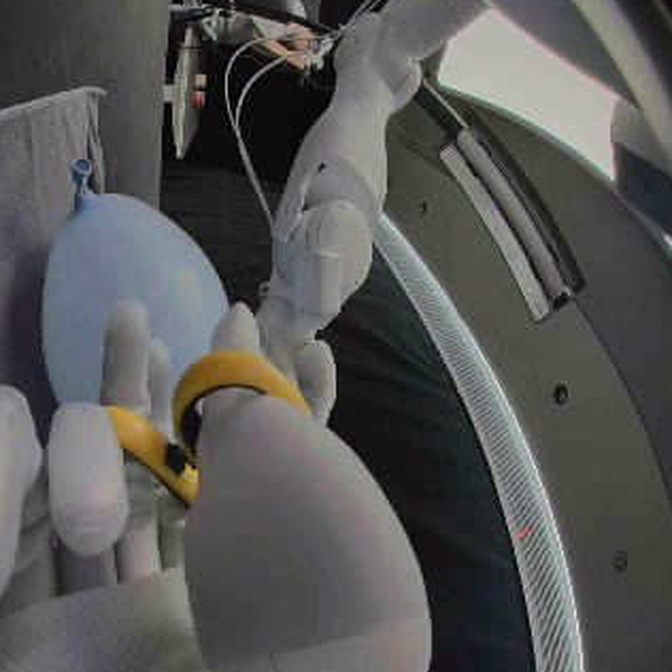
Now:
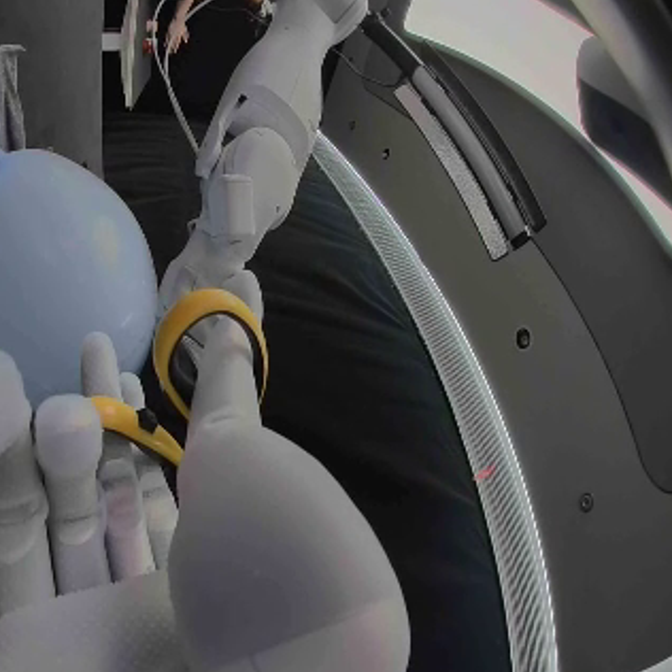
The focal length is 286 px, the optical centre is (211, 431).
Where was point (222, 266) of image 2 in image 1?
[297, 335]
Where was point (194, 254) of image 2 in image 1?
[270, 320]
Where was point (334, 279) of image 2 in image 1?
[375, 336]
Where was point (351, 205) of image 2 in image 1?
[390, 260]
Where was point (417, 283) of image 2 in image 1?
[456, 340]
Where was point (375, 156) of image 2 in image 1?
[413, 211]
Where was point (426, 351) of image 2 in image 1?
[464, 409]
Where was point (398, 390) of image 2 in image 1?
[436, 449]
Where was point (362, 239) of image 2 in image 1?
[401, 295]
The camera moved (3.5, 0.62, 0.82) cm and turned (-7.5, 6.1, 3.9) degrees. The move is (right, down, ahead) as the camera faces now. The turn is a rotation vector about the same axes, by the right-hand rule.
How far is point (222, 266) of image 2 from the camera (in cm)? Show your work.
Match in image 1: (297, 335)
Lens distortion: too large to triangulate
Depth ≈ 23.5 cm
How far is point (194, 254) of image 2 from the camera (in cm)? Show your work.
Match in image 1: (270, 320)
Lens distortion: too large to triangulate
Depth ≈ 24.5 cm
